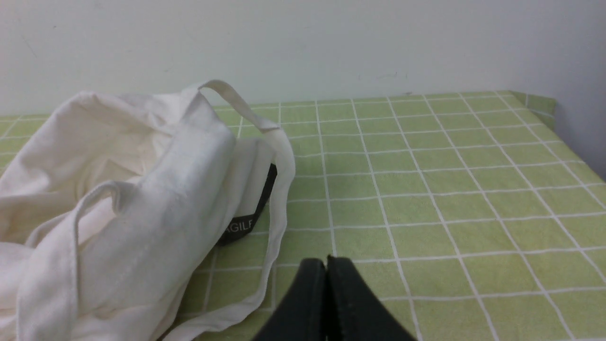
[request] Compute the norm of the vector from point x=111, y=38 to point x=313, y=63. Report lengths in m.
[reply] 0.259
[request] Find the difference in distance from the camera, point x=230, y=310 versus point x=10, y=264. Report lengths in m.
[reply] 0.067
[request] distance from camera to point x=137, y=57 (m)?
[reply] 0.560
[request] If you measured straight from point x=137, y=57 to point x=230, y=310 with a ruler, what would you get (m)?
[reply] 0.387
